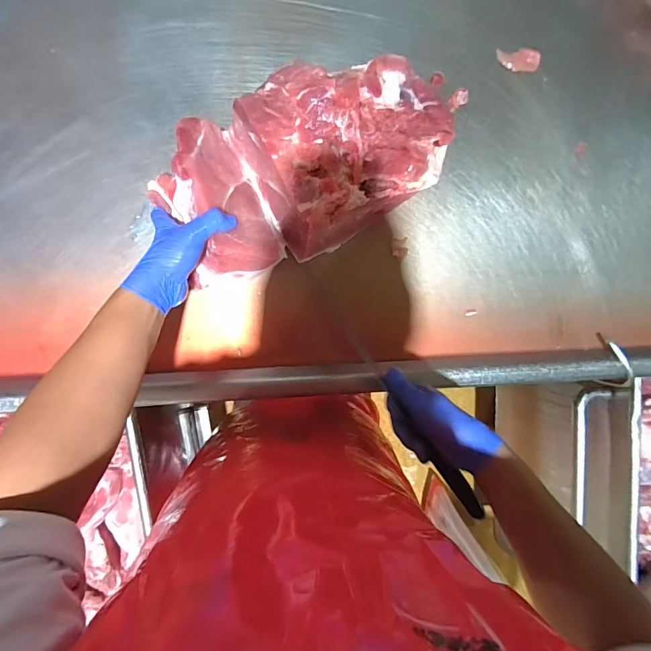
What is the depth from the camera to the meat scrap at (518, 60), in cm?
58.1
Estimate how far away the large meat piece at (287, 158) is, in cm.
47.6
